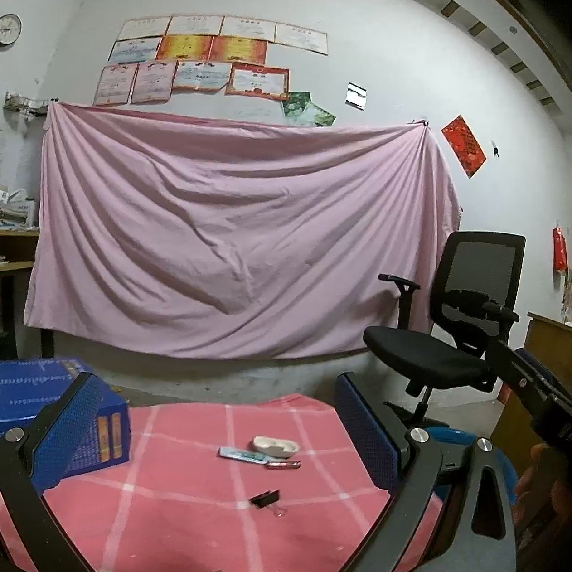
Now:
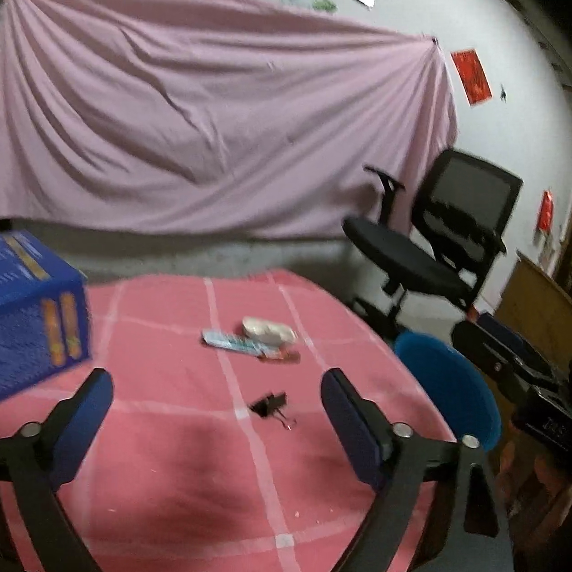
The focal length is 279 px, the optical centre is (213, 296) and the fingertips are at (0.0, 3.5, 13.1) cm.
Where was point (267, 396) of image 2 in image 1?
[264, 493]
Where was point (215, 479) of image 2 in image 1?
[212, 545]
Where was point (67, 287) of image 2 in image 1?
[117, 410]
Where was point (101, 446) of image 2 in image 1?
[129, 516]
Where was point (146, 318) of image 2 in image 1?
[174, 435]
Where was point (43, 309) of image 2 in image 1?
[98, 423]
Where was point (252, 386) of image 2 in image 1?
[254, 487]
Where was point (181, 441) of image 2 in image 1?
[190, 519]
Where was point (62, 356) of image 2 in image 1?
[107, 457]
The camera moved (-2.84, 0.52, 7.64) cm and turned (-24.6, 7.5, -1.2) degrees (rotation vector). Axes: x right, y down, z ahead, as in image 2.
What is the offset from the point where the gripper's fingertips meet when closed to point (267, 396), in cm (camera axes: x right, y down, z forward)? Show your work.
In image 1: (264, 493)
Lens distortion: too large to triangulate
Estimated depth ≈ 19.5 cm
Right of the camera ≈ 4.0 cm
Down from the camera ≈ 7.5 cm
Offset = (right, down, depth) - fingertips = (4.0, 7.5, 19.5) - (0.0, 3.5, 13.1) = (4.0, 4.0, 6.4) cm
Between the fingers? no
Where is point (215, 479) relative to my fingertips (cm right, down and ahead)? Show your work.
In image 1: (212, 545)
Lens distortion: too large to triangulate
Estimated depth ≈ 13.5 cm
Right of the camera ≈ 0.1 cm
Down from the camera ≈ 10.5 cm
Offset = (right, down, depth) - fingertips = (0.1, 10.5, 13.5) - (0.0, 3.5, 13.1) = (0.1, 7.0, 0.4) cm
Between the fingers? no
